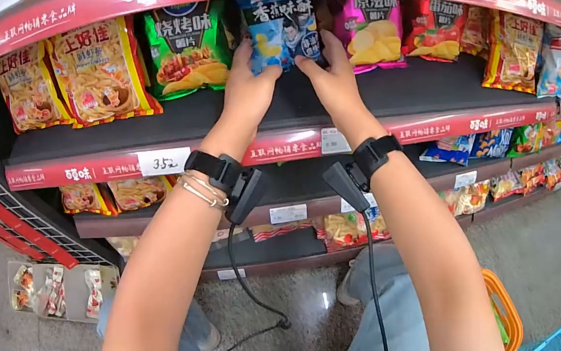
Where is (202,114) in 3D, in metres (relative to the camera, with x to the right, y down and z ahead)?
(-0.129, -0.099, 0.477)

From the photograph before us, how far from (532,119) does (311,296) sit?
80.5 cm

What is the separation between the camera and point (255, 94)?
32.1cm

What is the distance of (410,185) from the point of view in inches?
11.63

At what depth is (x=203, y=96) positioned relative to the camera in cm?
46.2

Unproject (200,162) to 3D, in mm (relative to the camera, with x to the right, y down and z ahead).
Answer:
(-80, -12, 296)

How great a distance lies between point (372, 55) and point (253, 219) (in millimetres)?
405

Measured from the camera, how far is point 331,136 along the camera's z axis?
1.408ft

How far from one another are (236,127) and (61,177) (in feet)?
1.069

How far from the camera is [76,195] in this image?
562mm

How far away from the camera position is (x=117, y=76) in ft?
1.203

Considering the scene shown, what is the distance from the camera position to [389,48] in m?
0.456

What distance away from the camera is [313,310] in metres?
0.904

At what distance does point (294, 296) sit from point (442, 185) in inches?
22.69

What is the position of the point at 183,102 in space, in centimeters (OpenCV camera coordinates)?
(-15.9, -11.6, 46.4)

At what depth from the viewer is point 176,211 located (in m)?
0.275
